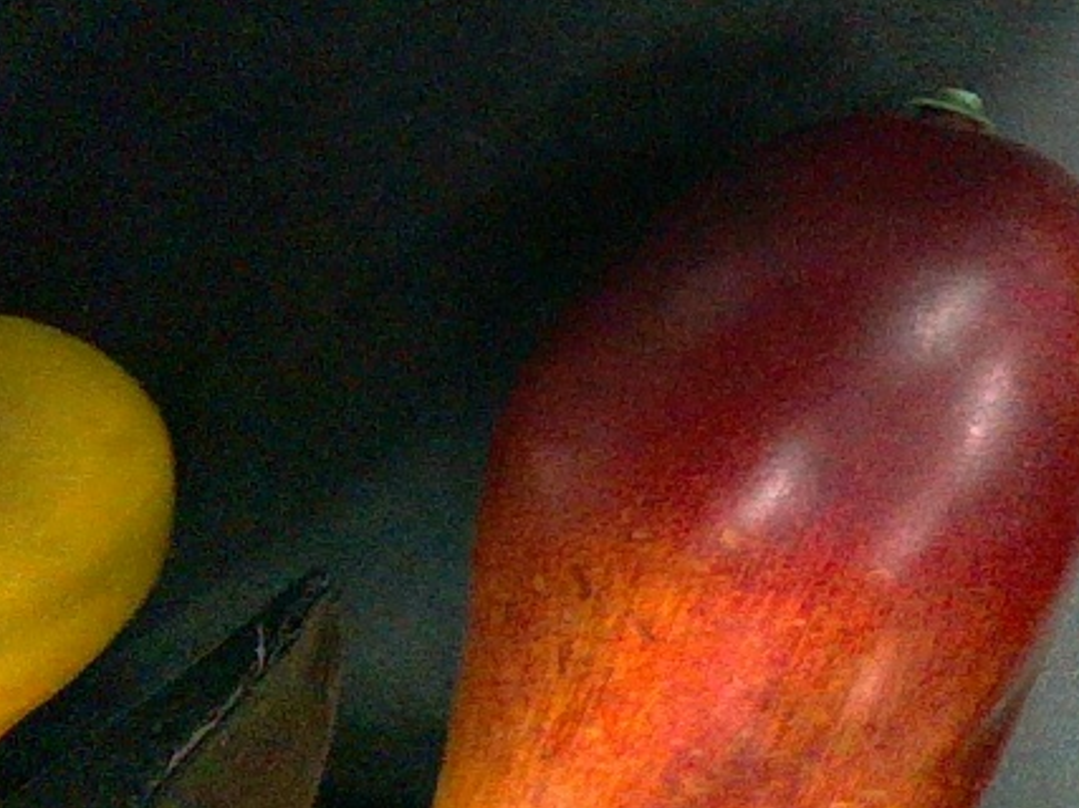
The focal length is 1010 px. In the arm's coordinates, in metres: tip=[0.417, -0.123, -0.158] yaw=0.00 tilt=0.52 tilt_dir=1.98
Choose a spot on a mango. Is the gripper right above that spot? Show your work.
Mango: pixel (799, 531)
Spot straight below the gripper: (751, 614)
Error right in the picture ≈ 0.006 m
Error up in the picture ≈ 0.011 m
Picture right, in the arm's axes = (cos(yaw), sin(yaw)) = (cos(0.00), sin(0.00)) = (1.000, 0.000)
Picture up, in the arm's axes = (-sin(yaw), cos(yaw)) = (0.000, 1.000)
Move = error right × picture right + error up × picture up = 0.006 × (1.000, 0.000) + 0.011 × (0.000, 1.000) = (0.006, 0.011) m
Target = tip + move = (0.417, -0.123) + (0.006, 0.011) = (0.423, -0.112) m
Length of the move = √(0.006² + 0.011²) = 0.013 m
Lined up (within 0.02 m)? 0.013 < 0.02, so yes
